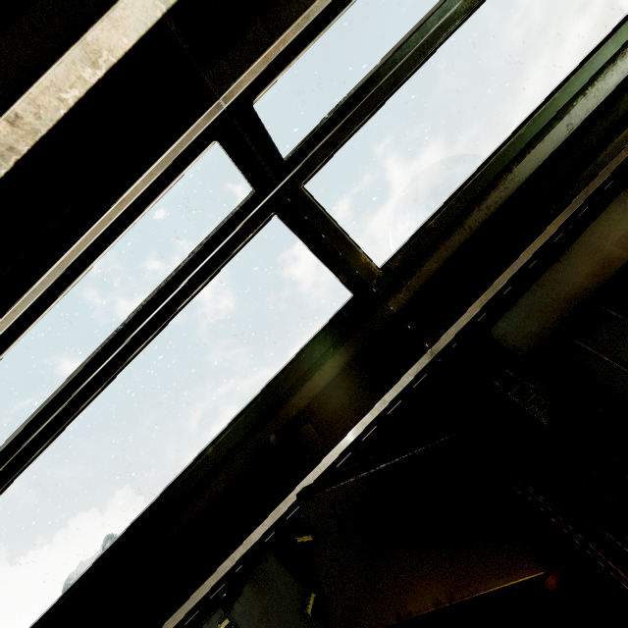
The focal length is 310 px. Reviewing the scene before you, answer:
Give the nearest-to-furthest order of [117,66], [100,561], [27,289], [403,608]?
1. [117,66]
2. [27,289]
3. [403,608]
4. [100,561]

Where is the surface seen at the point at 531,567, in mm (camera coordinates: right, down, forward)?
(890, 1038, 1285)

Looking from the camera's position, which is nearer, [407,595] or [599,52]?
[407,595]

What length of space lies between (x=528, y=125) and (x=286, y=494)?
7.90ft

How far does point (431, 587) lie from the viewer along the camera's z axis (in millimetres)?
1381

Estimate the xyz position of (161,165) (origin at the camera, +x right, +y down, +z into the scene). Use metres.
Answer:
(-0.57, -0.55, 1.17)

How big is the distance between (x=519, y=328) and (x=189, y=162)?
5.87ft

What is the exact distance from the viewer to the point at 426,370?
1783 mm

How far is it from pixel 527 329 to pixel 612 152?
1.15 m

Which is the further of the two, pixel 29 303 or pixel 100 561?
pixel 100 561

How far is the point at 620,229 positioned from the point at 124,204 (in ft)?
7.93

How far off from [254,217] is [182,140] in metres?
0.45

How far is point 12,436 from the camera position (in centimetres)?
146

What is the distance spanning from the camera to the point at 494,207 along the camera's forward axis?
1718mm

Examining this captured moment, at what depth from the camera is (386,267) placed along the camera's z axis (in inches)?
65.7

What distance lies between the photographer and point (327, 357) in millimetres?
1687

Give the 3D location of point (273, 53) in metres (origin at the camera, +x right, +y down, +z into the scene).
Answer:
(-0.15, -0.98, 1.18)

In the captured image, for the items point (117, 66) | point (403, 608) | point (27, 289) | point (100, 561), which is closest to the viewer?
point (117, 66)

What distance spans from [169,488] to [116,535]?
56.5 metres

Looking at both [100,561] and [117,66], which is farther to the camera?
[100,561]

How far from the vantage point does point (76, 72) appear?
90 centimetres

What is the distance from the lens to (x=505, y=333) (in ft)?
5.60

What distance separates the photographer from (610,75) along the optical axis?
172 cm
